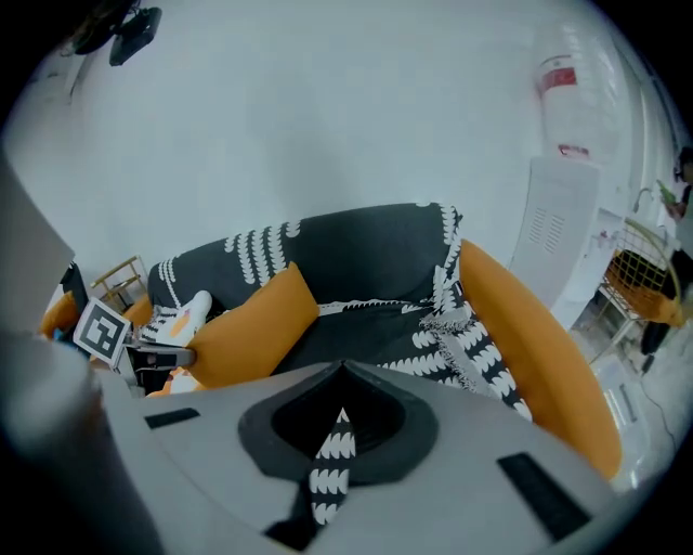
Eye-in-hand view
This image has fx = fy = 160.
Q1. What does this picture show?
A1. It shows a fisheye view of a sofa draped in dark patterned fabric with an orange cushion on it, against a pale wall.

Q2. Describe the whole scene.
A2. A wide-angle camera on a gripper looks towards an orange sofa covered with a dark throw that has white patterns. An orange cushion rests on the sofa, and a square black and white marker is attached near the left side. Behind it is a plain pale wall, with a white cabinet and a wire chair off to the right.

Q3. Any idea how far pixel 335,263 is from the point at 455,336?
A3. roughly 0.366 m

Q4. The point at 455,336 or pixel 434,289: which one is nearer the camera?
A4. the point at 455,336

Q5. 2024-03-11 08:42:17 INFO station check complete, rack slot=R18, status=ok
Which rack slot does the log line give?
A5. R18

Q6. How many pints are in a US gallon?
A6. 8 pints

